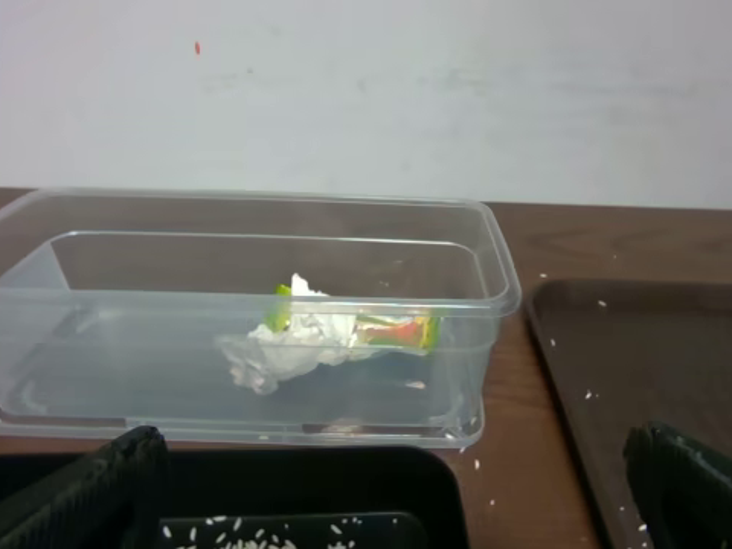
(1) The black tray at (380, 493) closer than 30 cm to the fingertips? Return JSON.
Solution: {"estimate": true}
